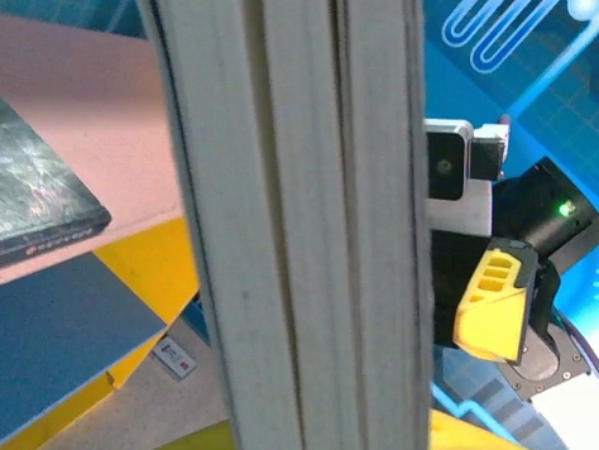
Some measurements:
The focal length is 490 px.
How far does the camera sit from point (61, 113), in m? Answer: 0.326 m
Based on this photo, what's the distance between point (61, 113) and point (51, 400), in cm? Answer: 28.5 cm
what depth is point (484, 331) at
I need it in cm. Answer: 20.5 cm
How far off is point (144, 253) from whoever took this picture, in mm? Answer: 617 mm
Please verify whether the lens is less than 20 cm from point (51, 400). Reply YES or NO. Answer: NO
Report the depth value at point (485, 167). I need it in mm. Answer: 261 mm
